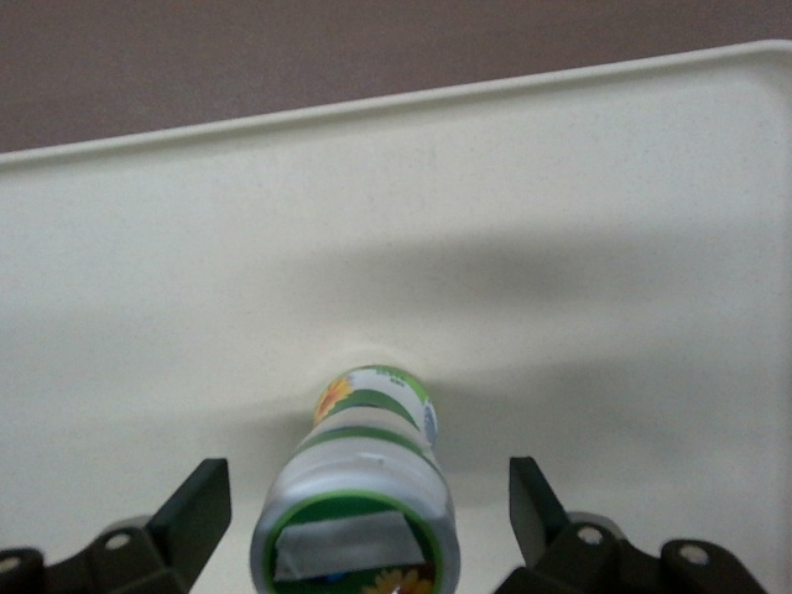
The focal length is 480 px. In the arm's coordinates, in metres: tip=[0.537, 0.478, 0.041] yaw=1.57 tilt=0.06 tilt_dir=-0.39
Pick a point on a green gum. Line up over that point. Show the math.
Green gum: at (366, 494)
Spot straight below the gripper: (371, 461)
Offset right in the image: about 0.003 m
Offset up in the image: about 0.013 m (measured in the arm's xy plane; from this camera angle, the point appears below the landing spot)
Image right, in the arm's axes = (cos(yaw), sin(yaw)) = (cos(1.57), sin(1.57)) = (0.001, 1.000)
Image up, in the arm's axes = (-sin(yaw), cos(yaw)) = (-1.000, 0.001)
Move = offset right * image right + offset up * image up = 0.003 * (0.001, 1.000) + 0.013 * (-1.000, 0.001) = (-0.013, 0.003) m
Goal = tip + move = (0.537, 0.478) + (-0.013, 0.003) = (0.524, 0.481) m
Distance to move = sqrt((-0.013)^2 + 0.003^2) = 0.013 m
Lined up to begin with (within 0.02 m)? 0.013 < 0.02, so yes
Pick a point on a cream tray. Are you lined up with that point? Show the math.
Cream tray: at (618, 248)
Spot straight below the gripper: (371, 461)
Offset right in the image: about 0.095 m
Offset up in the image: about 0.064 m
Image right, in the arm's axes = (cos(yaw), sin(yaw)) = (cos(1.57), sin(1.57)) = (0.001, 1.000)
Image up, in the arm's axes = (-sin(yaw), cos(yaw)) = (-1.000, 0.001)
Move = offset right * image right + offset up * image up = 0.095 * (0.001, 1.000) + 0.064 * (-1.000, 0.001) = (-0.064, 0.095) m
Goal = tip + move = (0.537, 0.478) + (-0.064, 0.095) = (0.473, 0.573) m
Distance to move = sqrt((-0.064)^2 + 0.095^2) = 0.115 m
Lined up (within 0.02 m)? 0.115 >= 0.02, so no
